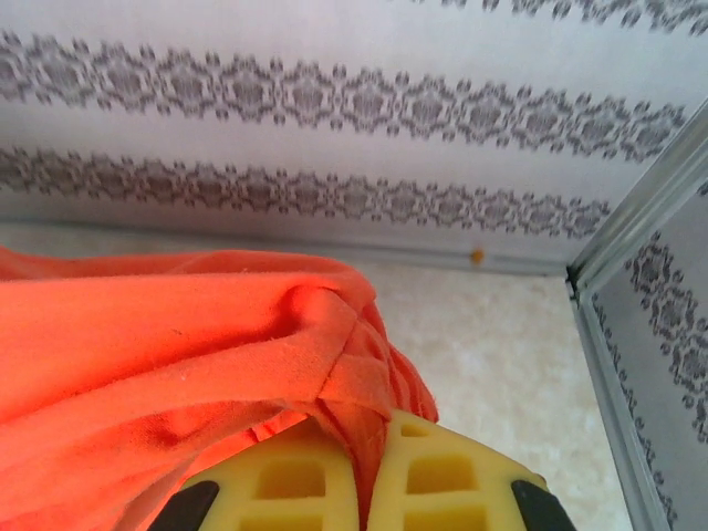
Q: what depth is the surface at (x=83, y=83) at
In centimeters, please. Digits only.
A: 42
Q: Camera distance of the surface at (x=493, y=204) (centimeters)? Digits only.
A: 54
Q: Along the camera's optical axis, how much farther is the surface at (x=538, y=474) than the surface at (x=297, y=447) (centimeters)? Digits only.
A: 36
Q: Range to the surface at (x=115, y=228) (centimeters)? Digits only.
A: 57
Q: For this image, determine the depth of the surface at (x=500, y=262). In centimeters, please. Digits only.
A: 61
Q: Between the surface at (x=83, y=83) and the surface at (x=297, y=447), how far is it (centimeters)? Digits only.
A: 48
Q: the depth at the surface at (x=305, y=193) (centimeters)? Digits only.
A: 53
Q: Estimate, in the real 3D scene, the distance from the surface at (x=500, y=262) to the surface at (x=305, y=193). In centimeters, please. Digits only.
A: 29
